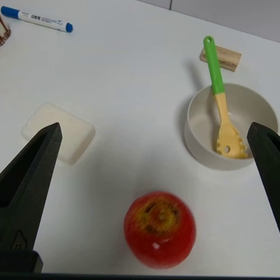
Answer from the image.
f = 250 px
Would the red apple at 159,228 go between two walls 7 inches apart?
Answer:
Yes.
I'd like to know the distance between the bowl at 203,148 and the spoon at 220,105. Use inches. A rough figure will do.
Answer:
3 inches.
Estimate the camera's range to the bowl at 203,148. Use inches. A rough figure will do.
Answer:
12 inches.
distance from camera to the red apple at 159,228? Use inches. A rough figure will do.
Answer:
10 inches.
